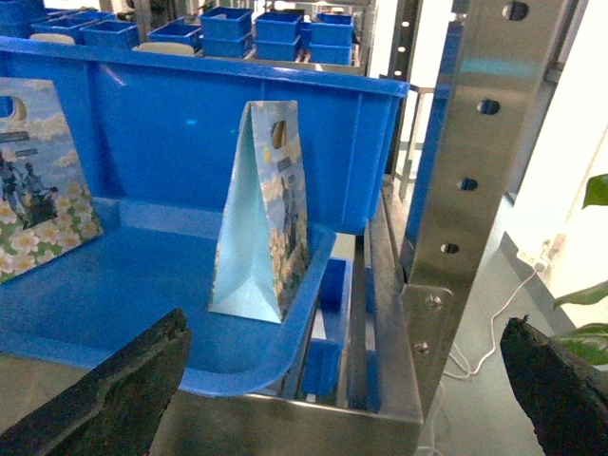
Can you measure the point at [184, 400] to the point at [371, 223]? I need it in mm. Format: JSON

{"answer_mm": 299}

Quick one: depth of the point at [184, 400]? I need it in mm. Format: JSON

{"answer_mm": 197}

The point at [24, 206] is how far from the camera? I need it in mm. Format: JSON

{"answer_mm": 322}

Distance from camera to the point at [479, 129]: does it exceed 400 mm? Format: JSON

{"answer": false}

